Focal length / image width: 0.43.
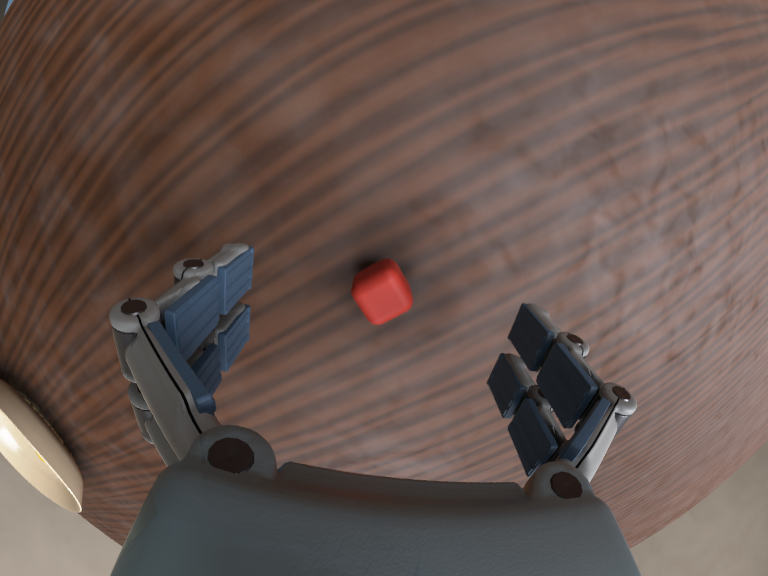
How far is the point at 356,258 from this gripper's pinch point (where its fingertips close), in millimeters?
45

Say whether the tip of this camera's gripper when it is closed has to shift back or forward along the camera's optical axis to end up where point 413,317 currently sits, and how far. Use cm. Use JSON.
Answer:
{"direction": "forward", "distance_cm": 4.3}

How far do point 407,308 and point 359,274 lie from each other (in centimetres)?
3.0

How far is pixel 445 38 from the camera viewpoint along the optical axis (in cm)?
13.1

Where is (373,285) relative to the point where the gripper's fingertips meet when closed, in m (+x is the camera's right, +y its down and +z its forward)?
(-0.004, -0.017, 0.010)

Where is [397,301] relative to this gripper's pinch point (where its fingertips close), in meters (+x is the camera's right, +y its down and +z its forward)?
(0.007, -0.009, 0.012)

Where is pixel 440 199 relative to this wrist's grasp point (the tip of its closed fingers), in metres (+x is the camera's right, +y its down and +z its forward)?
(0.030, -0.061, 0.017)

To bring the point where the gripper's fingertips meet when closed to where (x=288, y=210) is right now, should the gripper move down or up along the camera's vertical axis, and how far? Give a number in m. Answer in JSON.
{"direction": "up", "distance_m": 0.056}

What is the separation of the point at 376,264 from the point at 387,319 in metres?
0.028

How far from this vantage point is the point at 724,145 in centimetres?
14.1

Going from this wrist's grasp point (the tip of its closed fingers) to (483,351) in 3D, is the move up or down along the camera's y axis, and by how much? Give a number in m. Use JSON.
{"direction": "down", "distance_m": 0.025}

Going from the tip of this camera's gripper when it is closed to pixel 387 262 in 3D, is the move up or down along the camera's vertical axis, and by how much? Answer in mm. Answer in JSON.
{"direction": "up", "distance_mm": 28}

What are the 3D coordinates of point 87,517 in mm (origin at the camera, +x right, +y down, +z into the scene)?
(-637, 493, 387)

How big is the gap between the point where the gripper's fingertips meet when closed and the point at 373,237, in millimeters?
49

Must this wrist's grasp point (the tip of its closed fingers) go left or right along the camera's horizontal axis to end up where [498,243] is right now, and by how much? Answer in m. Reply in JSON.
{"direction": "right", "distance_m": 0.063}

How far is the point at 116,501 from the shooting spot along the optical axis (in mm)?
319

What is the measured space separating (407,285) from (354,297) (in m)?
0.028

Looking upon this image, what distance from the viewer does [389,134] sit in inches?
5.96

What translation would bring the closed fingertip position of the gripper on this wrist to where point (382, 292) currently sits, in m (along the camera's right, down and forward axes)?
(0.000, -0.013, 0.010)

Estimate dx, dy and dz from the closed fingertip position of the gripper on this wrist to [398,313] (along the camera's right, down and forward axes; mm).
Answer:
(8, -3, 16)
